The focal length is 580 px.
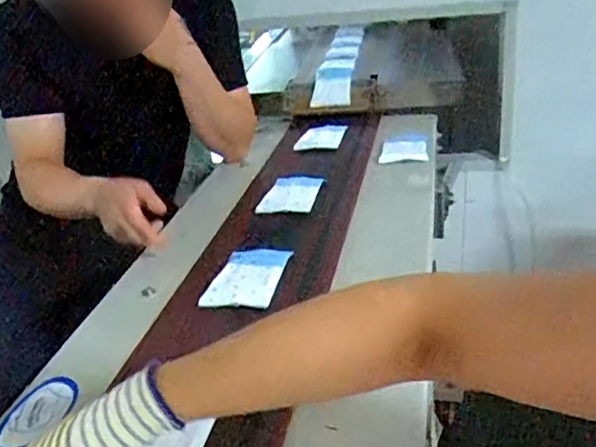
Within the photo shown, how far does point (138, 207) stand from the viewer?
797 millimetres

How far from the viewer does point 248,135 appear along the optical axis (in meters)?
1.074

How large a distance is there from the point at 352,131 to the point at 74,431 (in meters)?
0.852

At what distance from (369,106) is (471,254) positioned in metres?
0.486

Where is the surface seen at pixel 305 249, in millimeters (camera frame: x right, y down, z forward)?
(13, 43, 952)

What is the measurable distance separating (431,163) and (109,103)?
630 millimetres

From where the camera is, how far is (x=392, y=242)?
1392 millimetres

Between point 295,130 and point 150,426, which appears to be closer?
point 150,426

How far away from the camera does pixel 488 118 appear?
120.1cm

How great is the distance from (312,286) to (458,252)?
584mm

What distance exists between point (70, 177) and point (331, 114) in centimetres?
58.5

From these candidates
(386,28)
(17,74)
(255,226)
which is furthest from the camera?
(386,28)

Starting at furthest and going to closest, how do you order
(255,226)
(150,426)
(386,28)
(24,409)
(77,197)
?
(386,28) > (255,226) > (77,197) > (24,409) > (150,426)

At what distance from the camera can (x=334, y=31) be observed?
1572mm

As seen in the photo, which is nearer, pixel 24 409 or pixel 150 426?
pixel 150 426

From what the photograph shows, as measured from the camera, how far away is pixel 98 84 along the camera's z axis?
3.663ft

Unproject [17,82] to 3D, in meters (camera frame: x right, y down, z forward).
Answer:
(-0.534, -0.268, 1.103)

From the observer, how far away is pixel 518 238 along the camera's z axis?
145.4 cm

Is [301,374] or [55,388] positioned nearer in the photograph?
[301,374]

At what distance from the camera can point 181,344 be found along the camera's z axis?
0.700 m

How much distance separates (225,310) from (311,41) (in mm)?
1225

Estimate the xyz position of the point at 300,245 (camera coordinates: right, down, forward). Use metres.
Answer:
(0.004, 0.037, 0.947)

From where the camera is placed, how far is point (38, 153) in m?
0.939
